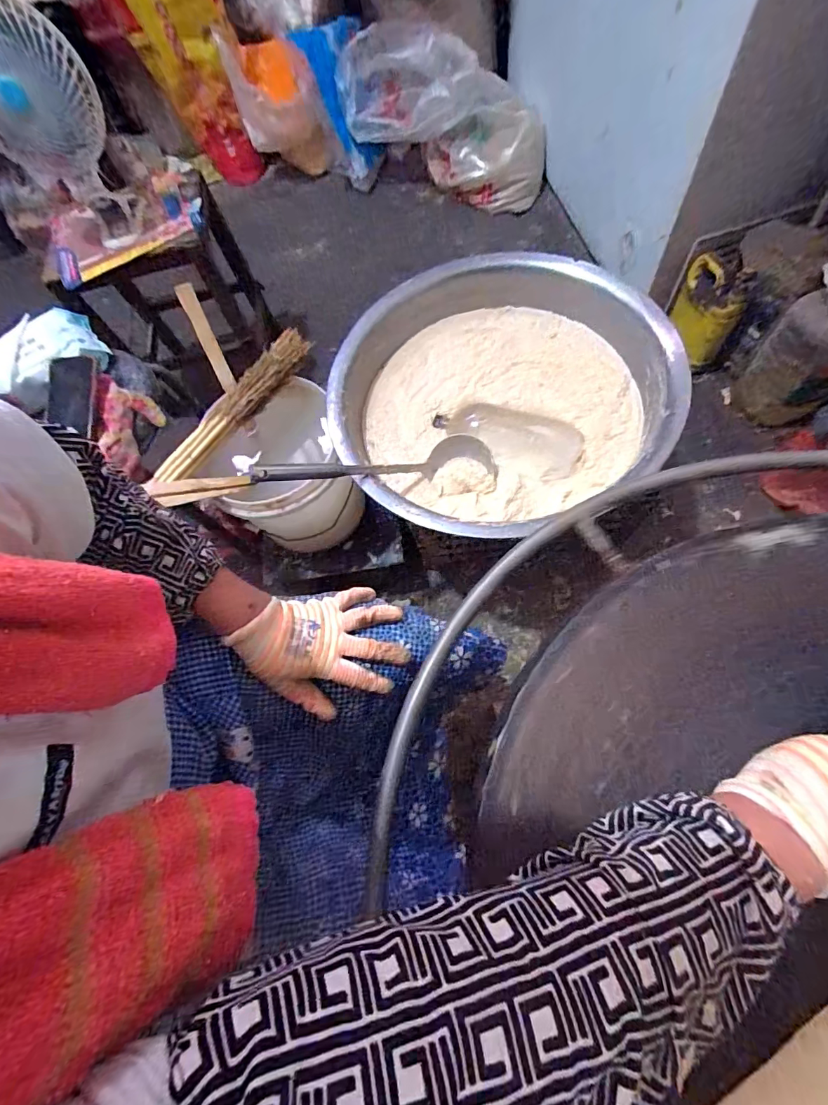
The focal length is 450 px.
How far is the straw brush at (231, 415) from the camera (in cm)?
72.8
